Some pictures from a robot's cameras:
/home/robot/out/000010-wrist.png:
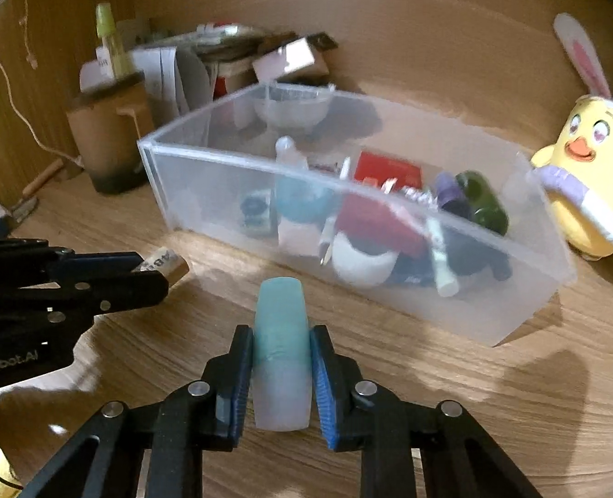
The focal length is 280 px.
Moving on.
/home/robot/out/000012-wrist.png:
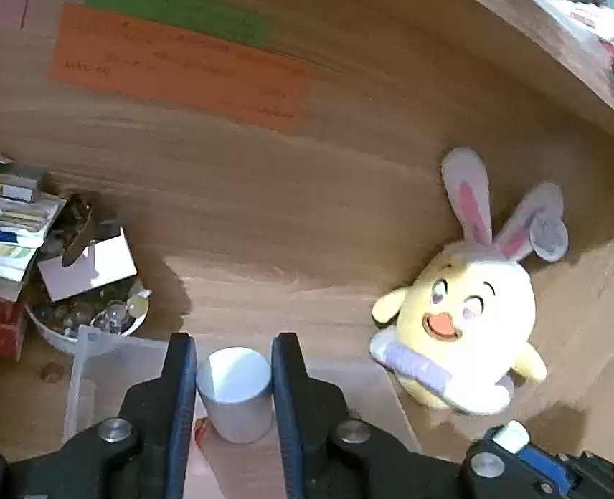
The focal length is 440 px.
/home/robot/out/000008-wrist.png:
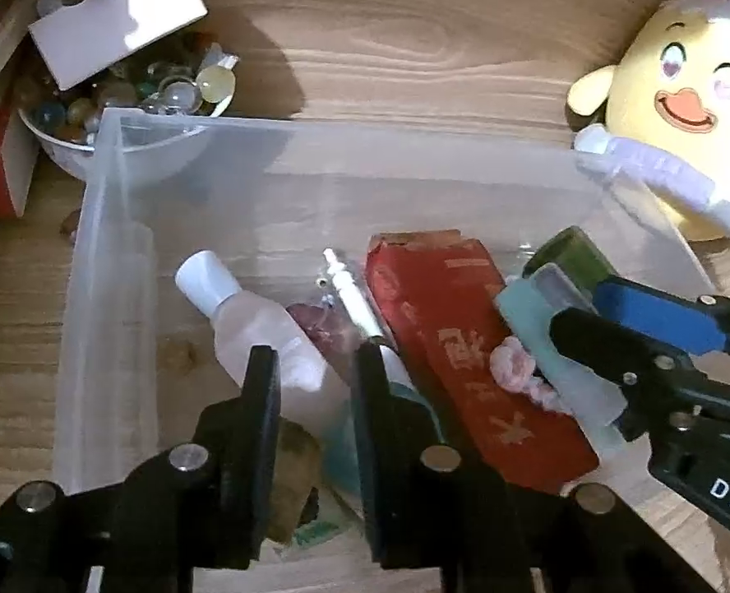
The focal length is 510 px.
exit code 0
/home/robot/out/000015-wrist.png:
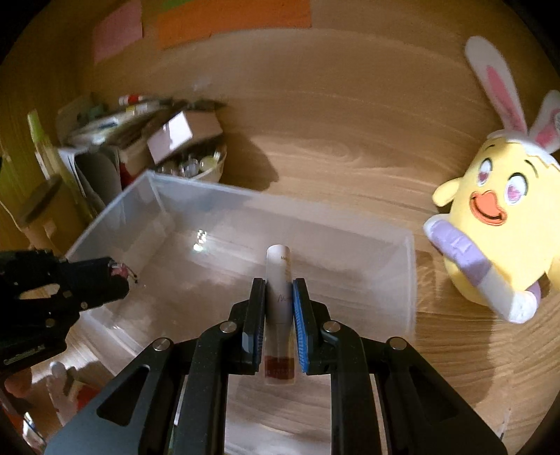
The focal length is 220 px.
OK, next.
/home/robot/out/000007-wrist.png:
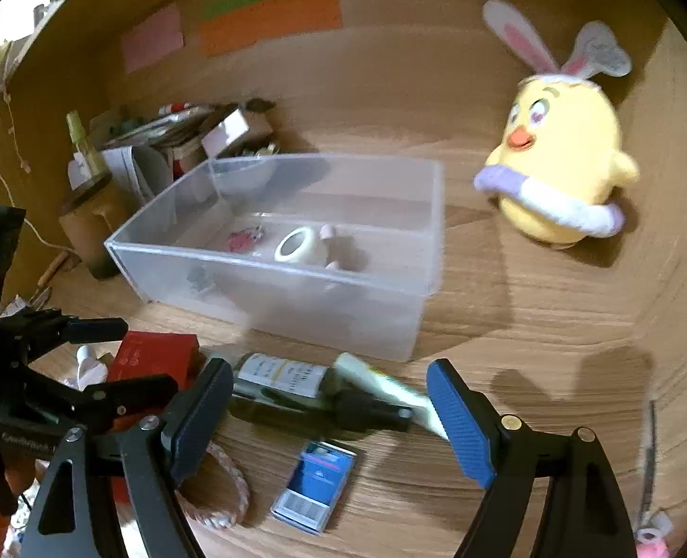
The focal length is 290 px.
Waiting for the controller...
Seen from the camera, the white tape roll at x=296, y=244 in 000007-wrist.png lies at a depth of 23.8 cm.
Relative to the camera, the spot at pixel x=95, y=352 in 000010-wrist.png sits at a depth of 13.0 cm.
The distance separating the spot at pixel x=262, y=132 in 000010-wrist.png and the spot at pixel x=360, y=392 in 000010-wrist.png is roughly 26.9 cm.
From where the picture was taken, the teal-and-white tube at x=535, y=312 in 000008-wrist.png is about 20.4 cm away.
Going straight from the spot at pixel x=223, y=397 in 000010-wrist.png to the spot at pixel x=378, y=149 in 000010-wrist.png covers 25.1 cm.
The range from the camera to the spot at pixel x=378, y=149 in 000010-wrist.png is 25.8 cm.
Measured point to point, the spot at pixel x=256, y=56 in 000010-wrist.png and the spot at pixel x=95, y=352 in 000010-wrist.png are 35.4 cm apart.
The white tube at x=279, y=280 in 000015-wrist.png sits 11.9 cm from the camera.
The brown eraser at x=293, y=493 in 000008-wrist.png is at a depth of 13.7 cm.
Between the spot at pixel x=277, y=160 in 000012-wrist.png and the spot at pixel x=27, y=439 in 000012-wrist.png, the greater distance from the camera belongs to the spot at pixel x=277, y=160 in 000012-wrist.png.
